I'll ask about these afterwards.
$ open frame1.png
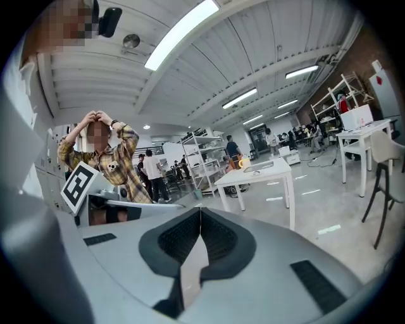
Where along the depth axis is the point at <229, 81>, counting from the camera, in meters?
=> about 2.2 m
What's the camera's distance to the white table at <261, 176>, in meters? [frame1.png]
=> about 0.8 m
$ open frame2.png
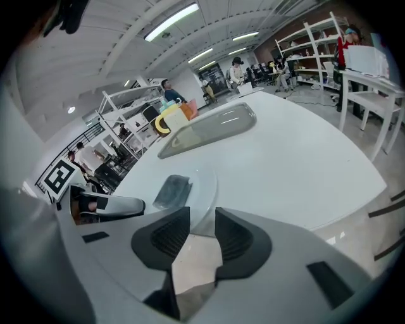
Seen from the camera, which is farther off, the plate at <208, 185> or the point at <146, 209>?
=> the point at <146, 209>
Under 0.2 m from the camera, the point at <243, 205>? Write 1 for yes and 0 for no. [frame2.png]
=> 1
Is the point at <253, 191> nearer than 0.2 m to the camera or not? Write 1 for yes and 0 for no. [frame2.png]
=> 1
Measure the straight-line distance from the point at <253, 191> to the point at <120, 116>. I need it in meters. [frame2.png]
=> about 2.1 m
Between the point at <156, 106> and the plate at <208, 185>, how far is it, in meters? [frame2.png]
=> about 2.5 m
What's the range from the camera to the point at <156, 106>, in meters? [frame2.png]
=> about 2.0 m
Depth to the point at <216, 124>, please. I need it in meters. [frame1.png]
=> about 5.0 m
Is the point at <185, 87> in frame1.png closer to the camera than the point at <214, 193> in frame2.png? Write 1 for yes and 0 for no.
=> 0
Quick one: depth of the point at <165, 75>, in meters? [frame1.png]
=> about 1.5 m
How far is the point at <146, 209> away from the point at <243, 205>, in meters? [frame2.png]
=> about 0.2 m
